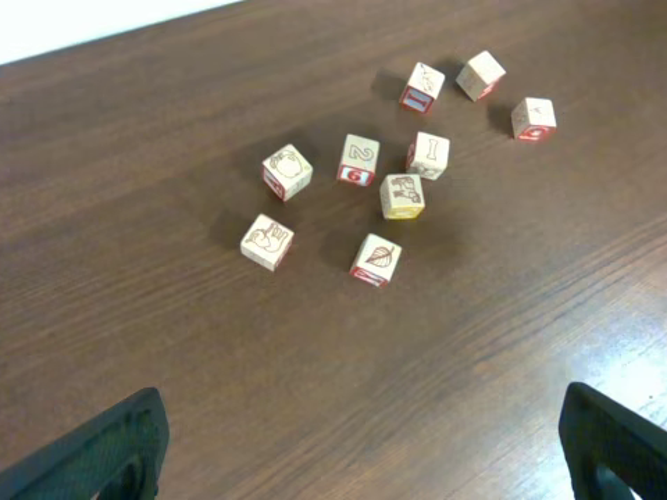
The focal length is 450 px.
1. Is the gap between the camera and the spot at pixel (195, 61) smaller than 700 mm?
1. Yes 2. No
1
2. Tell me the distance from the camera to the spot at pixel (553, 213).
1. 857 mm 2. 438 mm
2
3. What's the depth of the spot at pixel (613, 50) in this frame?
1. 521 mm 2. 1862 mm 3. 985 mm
1
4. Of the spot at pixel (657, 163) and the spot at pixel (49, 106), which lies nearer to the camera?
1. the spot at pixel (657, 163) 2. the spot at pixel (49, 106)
2
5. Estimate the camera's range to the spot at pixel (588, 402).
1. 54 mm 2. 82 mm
2
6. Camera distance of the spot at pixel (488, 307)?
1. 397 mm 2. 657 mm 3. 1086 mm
1
